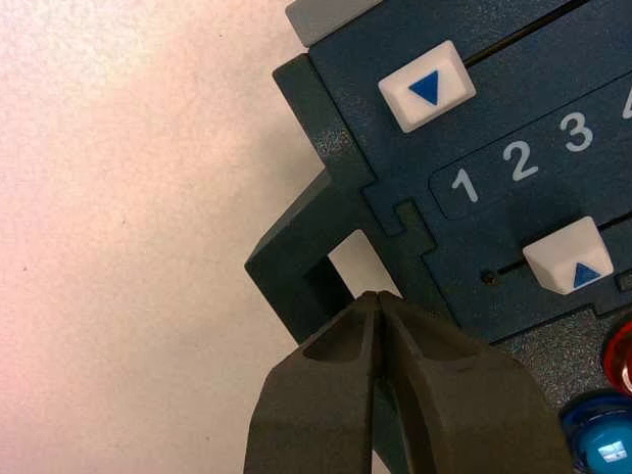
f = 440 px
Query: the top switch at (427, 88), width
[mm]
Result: 18 mm.
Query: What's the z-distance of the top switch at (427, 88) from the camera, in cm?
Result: 9 cm.
